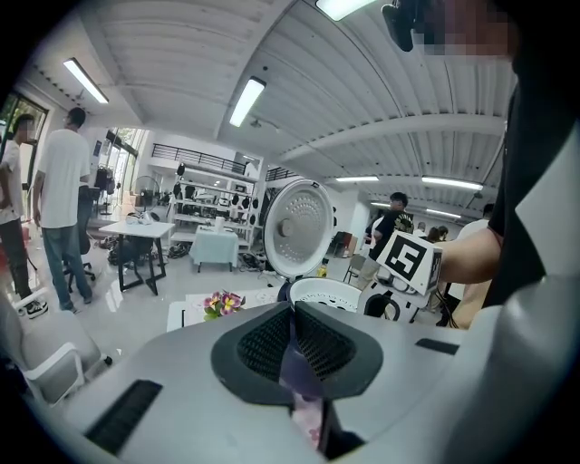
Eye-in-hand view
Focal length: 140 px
3D dist the spot at pixel (370, 161) to the spot at pixel (291, 132): 1.9 m
3D dist the spot at pixel (256, 192) to the spot at pixel (236, 140): 1.5 m
3D dist the spot at pixel (177, 320) to the spot at pixel (174, 155): 5.0 m
the spot at pixel (256, 192) camera depth: 3.6 m
